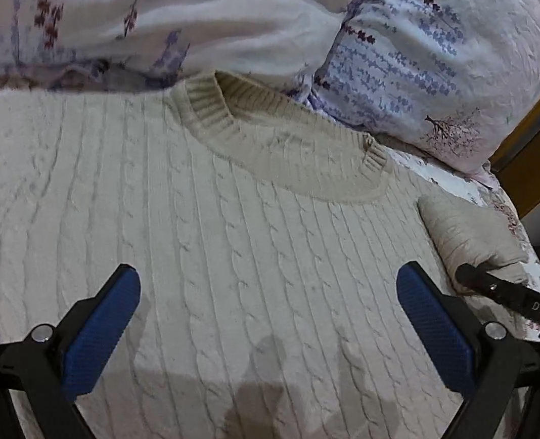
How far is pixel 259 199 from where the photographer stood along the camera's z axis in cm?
21.2

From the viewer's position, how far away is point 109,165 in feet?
0.548

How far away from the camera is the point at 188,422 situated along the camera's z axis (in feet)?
0.377

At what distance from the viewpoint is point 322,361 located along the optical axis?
0.534 feet

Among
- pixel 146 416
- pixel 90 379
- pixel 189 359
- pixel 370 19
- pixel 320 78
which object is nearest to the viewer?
pixel 90 379

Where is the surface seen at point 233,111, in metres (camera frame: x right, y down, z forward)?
(-0.030, -0.086, 0.238)

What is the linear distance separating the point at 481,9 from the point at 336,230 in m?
0.324

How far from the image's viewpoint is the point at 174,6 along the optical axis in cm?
16.6

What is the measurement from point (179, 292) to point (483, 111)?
446 mm

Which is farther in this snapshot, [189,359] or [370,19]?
[370,19]

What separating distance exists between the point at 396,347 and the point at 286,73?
22.8cm

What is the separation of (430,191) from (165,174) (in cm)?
31.3

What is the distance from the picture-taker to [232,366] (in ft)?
0.460

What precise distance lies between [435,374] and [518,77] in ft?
1.408

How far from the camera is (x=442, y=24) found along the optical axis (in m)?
0.258

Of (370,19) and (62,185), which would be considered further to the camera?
(370,19)

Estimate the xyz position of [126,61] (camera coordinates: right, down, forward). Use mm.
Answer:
(-110, -116, 195)

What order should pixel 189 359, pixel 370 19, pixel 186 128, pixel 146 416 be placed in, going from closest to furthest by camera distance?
pixel 146 416, pixel 189 359, pixel 186 128, pixel 370 19

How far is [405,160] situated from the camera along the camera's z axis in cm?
37.7

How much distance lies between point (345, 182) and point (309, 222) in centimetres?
7.3

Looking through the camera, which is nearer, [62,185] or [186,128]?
[62,185]

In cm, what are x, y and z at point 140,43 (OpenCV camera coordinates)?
(-9.2, -12.1, 18.0)

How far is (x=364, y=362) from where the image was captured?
174 millimetres
